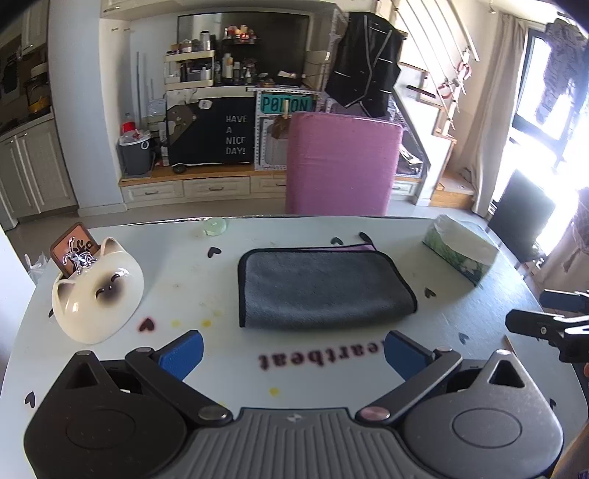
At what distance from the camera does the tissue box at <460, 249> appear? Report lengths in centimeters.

Maybe 52 centimeters.

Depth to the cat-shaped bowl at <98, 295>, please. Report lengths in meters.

Somewhere near 0.32 meters.

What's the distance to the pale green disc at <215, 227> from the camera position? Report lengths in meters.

Somewhere near 0.56 meters.

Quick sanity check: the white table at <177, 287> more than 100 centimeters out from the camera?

no

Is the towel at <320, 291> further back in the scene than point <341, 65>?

no

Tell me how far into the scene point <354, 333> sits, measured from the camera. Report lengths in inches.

Depth: 17 inches.

